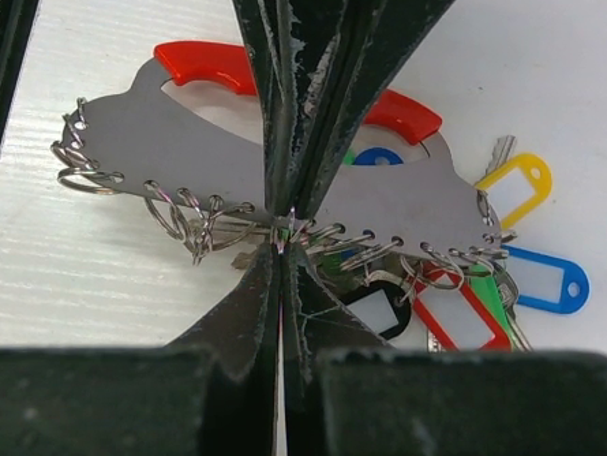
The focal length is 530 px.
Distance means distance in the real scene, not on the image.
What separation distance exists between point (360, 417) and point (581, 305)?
22.1cm

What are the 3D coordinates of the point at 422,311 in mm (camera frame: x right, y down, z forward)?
(45, 32, 206)

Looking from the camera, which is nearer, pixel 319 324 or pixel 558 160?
pixel 319 324

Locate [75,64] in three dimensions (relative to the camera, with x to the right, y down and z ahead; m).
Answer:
(-0.091, -0.065, 0.206)

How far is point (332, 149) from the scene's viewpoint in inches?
5.12

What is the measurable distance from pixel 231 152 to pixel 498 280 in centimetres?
12.0

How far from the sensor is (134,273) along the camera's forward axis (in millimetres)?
196

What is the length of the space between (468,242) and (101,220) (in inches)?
5.20

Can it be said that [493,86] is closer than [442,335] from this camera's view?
No

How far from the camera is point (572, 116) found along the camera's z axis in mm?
239

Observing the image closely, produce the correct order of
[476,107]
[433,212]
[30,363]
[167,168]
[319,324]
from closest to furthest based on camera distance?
[30,363] < [319,324] < [167,168] < [433,212] < [476,107]

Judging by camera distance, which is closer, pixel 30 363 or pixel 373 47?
pixel 30 363

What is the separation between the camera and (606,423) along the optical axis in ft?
0.10

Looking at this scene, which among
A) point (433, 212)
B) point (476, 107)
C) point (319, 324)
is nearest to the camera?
point (319, 324)

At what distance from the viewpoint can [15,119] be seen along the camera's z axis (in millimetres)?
199

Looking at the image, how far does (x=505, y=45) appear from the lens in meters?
0.24

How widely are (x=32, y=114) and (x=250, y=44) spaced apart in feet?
0.35

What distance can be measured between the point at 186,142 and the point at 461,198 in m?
0.10

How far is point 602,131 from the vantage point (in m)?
0.24

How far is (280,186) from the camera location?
0.14 meters

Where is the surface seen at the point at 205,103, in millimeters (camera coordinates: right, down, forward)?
(-40, -50, 211)

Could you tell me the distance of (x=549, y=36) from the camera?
0.24 m

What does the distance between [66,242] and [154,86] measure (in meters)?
0.07
